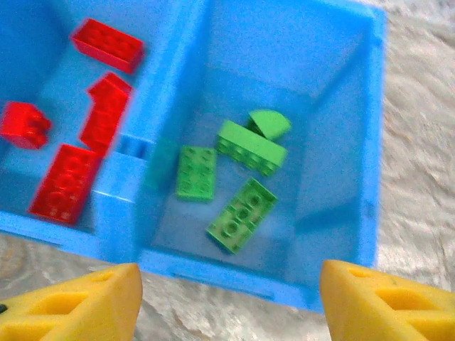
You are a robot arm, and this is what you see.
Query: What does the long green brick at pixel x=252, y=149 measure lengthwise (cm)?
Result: about 6.5 centimetres
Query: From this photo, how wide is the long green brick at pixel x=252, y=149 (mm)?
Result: about 31 millimetres
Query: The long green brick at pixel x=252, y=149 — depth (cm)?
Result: about 25.4 centimetres
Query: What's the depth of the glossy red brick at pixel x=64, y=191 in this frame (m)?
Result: about 0.231 metres
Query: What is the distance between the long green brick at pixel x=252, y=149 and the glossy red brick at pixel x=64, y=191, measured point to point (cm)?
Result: about 16.5 centimetres
